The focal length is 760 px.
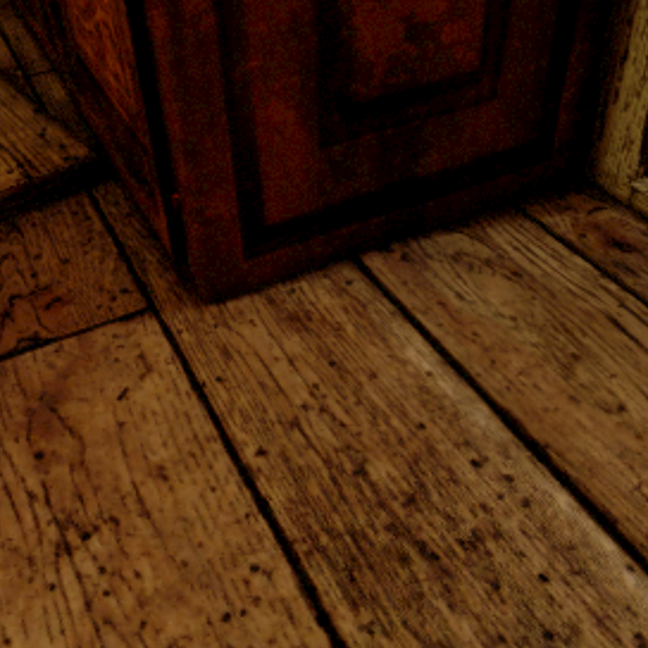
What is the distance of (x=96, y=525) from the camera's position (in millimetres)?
673

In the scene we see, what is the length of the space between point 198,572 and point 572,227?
0.63 meters

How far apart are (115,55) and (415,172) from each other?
38 centimetres

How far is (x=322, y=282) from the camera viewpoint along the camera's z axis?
2.98 ft

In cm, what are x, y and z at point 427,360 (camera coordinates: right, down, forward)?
(11, 4, 81)

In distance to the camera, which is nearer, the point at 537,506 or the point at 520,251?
the point at 537,506

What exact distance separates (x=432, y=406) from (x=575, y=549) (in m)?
0.19

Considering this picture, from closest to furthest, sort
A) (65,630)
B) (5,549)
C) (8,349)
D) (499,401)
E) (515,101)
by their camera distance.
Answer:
(65,630) → (5,549) → (499,401) → (8,349) → (515,101)

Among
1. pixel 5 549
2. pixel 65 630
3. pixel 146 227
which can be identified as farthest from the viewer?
pixel 146 227

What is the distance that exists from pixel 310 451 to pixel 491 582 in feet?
0.65

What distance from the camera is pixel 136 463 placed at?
720 millimetres

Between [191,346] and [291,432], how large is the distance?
0.17 metres

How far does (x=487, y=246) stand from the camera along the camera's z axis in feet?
3.12

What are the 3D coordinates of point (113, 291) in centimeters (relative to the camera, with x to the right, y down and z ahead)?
(-25, -4, 91)

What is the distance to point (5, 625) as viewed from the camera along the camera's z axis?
2.00 feet

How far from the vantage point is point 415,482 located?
2.29 feet

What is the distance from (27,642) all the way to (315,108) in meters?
0.55

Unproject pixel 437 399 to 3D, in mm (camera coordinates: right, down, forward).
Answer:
(112, 73, 769)

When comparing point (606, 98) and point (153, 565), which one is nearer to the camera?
point (153, 565)

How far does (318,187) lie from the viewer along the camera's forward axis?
856 millimetres

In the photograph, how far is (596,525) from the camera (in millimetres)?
661

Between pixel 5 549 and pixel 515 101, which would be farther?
pixel 515 101

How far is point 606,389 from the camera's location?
0.77 m
